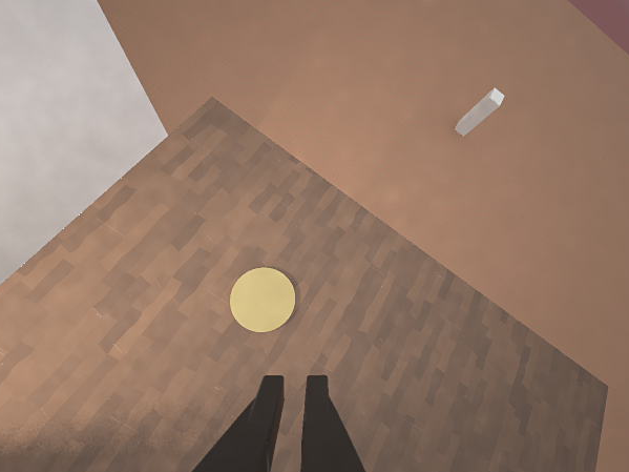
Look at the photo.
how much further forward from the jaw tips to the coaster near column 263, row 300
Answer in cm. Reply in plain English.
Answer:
Looking down the gripper's axis, the fingertips are behind the coaster near column 263, row 300 by 26.9 cm.
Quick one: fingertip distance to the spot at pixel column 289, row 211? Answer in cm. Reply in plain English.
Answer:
The spot at pixel column 289, row 211 lies roughly 34.5 cm from the fingertips.
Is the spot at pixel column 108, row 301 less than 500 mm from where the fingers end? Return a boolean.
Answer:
True
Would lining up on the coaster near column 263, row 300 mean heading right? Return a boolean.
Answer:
False
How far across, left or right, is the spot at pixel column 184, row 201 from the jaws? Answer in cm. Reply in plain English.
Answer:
The off-center distance of the spot at pixel column 184, row 201 from the gripper centerline is 20.1 cm left.
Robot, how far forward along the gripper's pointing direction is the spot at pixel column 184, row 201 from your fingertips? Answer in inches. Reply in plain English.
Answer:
Looking down the gripper's axis, the fingertips are behind the spot at pixel column 184, row 201 by 11.6 in.
